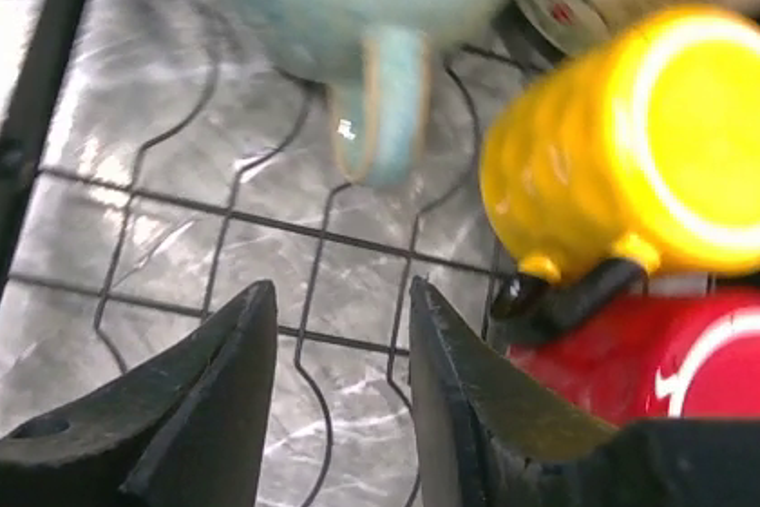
[request] Does hugging the right side of the frame give less or more clearance from the yellow mug than hugging the left side?
A) less
B) more
[reply] A)
[request] Gripper shoves the yellow mug sideways, camera view: which way does it go, left or right?
A) left
B) right
[reply] B)
